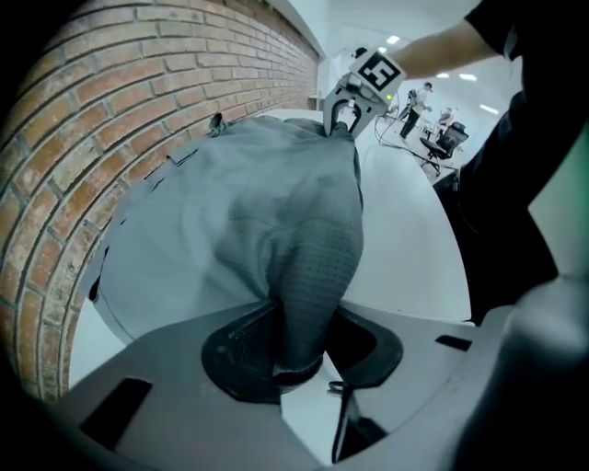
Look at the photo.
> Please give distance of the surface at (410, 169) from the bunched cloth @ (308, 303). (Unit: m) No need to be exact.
roughly 0.36 m
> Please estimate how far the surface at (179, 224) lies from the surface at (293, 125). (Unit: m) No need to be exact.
roughly 0.25 m
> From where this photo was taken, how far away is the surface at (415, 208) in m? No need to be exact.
roughly 0.17 m
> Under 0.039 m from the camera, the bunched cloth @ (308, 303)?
no
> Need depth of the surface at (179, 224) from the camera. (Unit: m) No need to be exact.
roughly 0.12 m
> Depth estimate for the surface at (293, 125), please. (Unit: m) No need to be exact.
roughly 0.23 m
